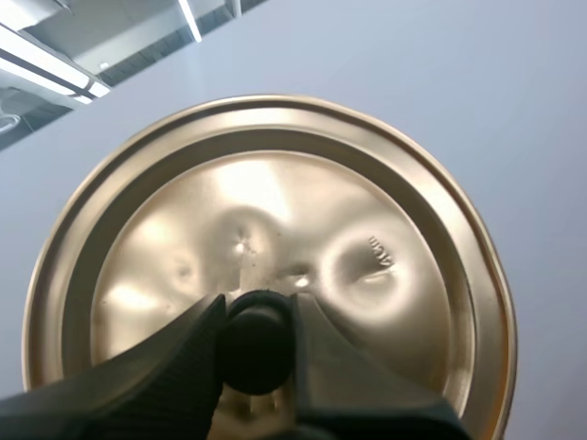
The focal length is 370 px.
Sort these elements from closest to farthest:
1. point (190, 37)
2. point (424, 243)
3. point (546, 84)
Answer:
point (424, 243) < point (546, 84) < point (190, 37)

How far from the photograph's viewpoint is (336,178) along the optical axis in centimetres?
14.9

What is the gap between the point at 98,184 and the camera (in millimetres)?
151

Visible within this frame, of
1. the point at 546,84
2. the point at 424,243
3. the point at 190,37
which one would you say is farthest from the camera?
the point at 190,37

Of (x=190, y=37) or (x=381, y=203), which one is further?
(x=190, y=37)

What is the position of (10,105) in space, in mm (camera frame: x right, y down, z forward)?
(-354, -144, 461)

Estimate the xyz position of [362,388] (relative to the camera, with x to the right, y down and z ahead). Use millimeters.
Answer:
(12, 30, 65)

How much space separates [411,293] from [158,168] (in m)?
0.113

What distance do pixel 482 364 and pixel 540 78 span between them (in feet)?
0.496

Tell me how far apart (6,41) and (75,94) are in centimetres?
8.0

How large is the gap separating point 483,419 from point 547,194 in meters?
0.116

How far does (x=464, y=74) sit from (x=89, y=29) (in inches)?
17.79

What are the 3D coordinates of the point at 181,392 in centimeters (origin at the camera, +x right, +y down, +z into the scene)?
(-2.6, 4.0, 8.6)

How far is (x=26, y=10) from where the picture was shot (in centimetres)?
42.1

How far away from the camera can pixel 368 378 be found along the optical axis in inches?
2.69

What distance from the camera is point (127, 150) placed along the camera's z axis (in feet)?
0.491

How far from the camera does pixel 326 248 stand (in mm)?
145

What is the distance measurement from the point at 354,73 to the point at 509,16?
0.090m

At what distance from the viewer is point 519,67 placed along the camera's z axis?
190 mm

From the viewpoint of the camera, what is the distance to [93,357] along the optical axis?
15.2 centimetres

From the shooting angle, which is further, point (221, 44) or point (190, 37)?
point (190, 37)

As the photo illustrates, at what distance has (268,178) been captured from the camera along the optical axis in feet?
0.489
